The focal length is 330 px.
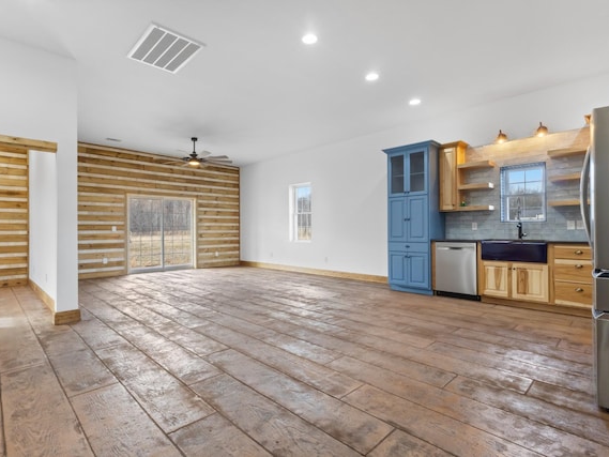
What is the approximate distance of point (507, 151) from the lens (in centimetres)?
505

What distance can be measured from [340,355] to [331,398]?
2.29 feet

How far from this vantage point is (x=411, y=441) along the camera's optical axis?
165 cm

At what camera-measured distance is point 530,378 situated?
237 cm

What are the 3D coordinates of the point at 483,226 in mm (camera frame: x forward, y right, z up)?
(5288, 2840, 34)

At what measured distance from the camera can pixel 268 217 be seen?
9.19m

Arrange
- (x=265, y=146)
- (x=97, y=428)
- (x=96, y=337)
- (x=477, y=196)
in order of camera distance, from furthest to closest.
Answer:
(x=265, y=146) > (x=477, y=196) > (x=96, y=337) > (x=97, y=428)

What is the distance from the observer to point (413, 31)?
3.28 metres

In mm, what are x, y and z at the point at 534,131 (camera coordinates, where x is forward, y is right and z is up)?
(4788, 3302, 1399)

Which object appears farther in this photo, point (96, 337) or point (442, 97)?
point (442, 97)

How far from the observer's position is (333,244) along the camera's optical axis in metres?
7.48

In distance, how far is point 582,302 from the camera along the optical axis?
156 inches

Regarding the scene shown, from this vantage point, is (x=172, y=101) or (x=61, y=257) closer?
(x=61, y=257)

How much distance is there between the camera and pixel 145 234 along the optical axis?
8131 millimetres

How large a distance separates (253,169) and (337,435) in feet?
28.0

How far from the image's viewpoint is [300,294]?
534cm

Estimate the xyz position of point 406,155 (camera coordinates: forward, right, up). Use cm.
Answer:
(560, 172, 123)

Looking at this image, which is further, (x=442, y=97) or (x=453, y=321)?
(x=442, y=97)

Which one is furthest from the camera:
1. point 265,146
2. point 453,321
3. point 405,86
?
point 265,146

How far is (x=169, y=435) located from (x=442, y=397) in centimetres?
161

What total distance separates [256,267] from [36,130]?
653 centimetres

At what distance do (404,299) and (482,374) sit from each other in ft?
8.50

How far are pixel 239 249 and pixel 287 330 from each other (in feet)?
22.6
